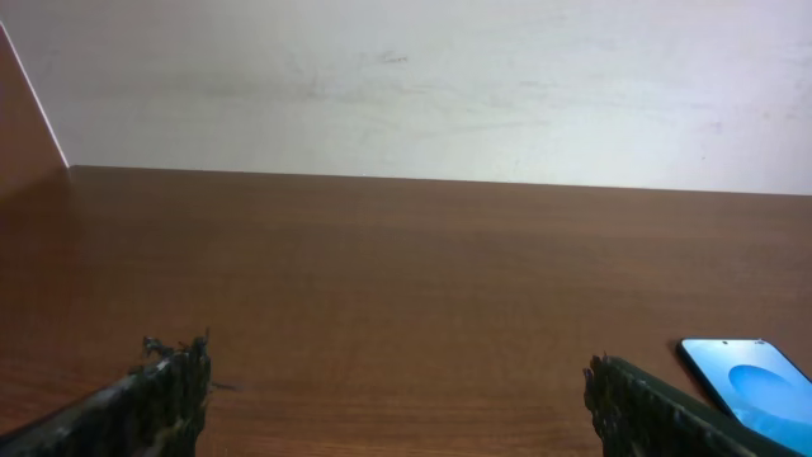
1. What is the depth gap between the gripper fingertips and the phone @ (756, 386), along the approach direction only? Report lengths in inches. Format: JSON
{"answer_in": 5.7}
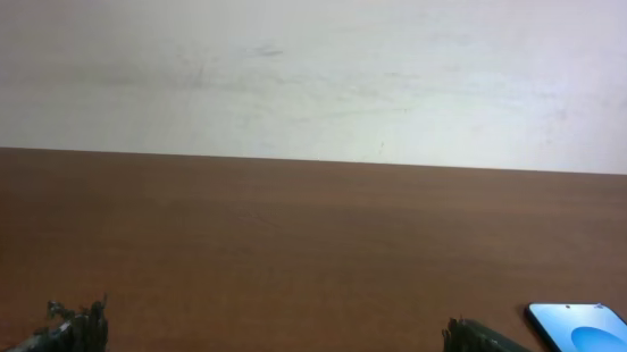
2. What is the depth gap between the gripper fingertips and the phone @ (596, 346), along the approach direction only? Report lengths in inches. Format: JSON
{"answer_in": 5.7}
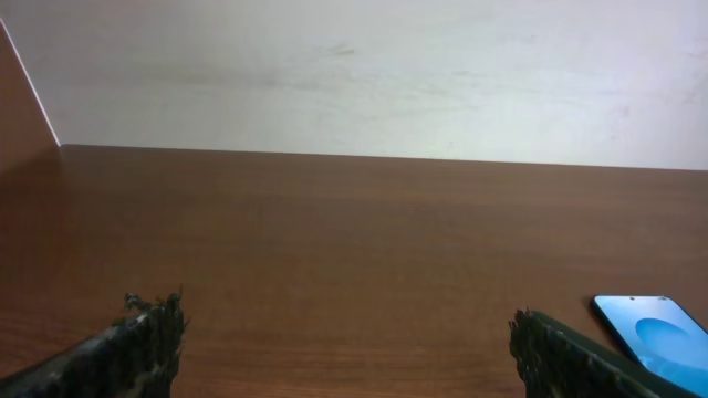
3. What is the depth gap between the gripper fingertips and the phone @ (659, 336), along the approach direction only? Report lengths in inches. Format: JSON
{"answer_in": 5.7}
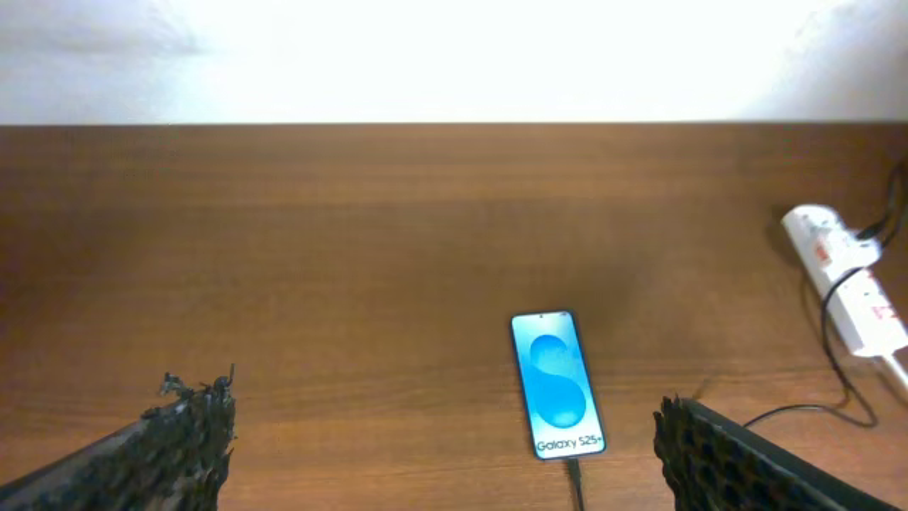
4. What is the depth gap between the gripper fingertips and the phone @ (562, 413), along the approach direction only? Report lengths in inches. Format: JSON
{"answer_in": 11.6}
